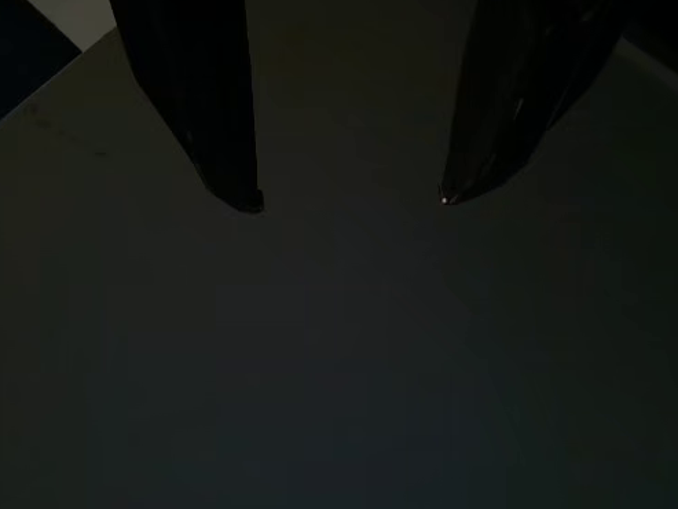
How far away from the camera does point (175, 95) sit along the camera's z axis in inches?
2.97

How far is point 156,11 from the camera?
0.067 meters

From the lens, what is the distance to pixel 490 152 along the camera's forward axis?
0.089 m

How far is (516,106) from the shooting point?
0.264ft

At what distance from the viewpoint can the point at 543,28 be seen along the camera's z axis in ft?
0.236
